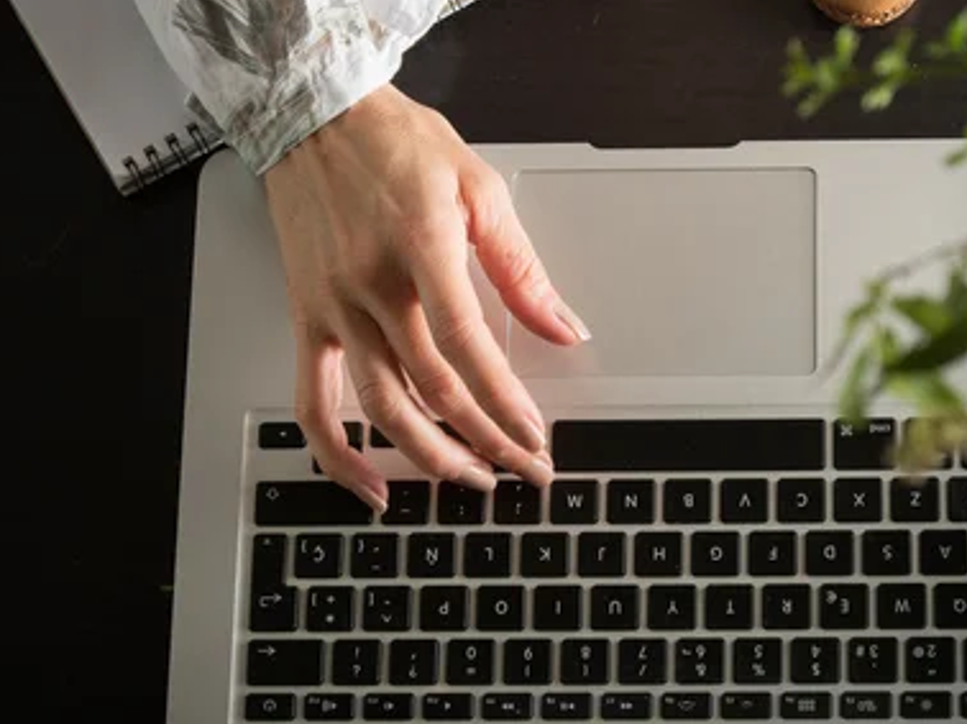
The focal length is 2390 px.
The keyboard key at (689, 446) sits 80.1 cm from the camera.
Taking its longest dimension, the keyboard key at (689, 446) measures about 9.1 cm.
